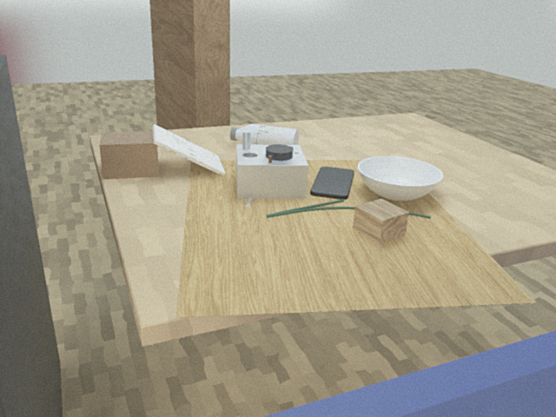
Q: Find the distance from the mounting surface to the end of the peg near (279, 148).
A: 1.4 cm
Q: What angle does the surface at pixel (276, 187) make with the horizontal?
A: 90°
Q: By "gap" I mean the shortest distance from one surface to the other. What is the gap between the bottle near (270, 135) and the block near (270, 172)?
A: 11.6 cm
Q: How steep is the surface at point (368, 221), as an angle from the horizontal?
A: 90°
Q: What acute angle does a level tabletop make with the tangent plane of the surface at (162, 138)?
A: 28°
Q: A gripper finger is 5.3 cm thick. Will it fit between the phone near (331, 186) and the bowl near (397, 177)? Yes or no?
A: no
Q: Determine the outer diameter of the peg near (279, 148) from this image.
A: 5.0 cm
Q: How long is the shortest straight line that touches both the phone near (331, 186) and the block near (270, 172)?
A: 1.0 cm
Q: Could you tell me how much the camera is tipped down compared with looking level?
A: 25°
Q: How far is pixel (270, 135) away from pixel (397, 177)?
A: 29.4 cm
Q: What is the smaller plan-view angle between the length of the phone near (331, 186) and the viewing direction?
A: 12°
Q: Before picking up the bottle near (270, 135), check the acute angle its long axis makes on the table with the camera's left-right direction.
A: 15°
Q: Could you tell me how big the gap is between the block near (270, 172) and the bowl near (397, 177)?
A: 9.7 cm
